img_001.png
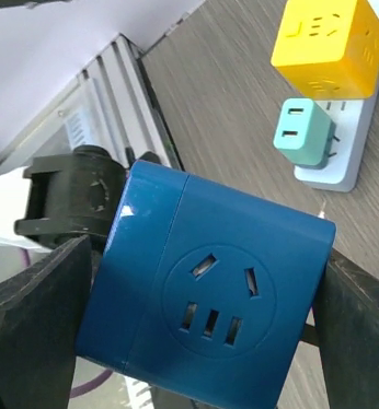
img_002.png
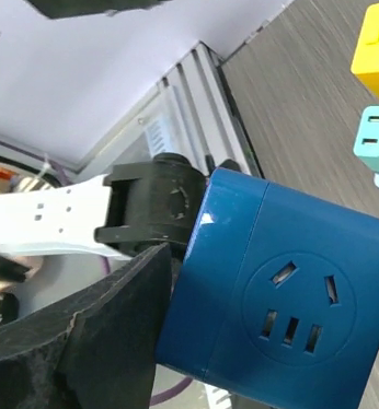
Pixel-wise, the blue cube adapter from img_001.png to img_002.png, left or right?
right
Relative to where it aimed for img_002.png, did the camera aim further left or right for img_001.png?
right
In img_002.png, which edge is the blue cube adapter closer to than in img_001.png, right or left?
right
